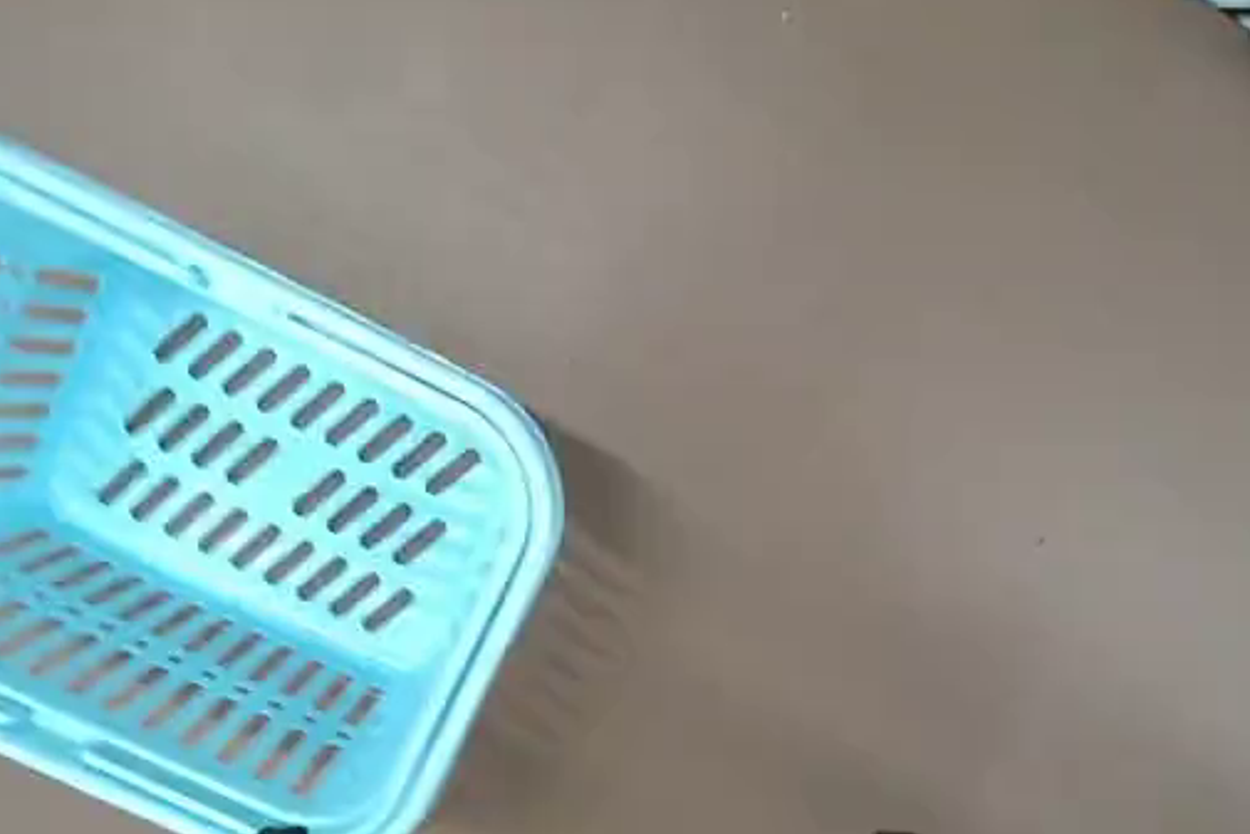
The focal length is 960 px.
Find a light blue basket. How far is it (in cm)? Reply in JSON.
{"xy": [206, 548], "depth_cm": 57.7}
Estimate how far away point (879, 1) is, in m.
0.525
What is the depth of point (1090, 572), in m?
0.580
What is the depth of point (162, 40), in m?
0.529
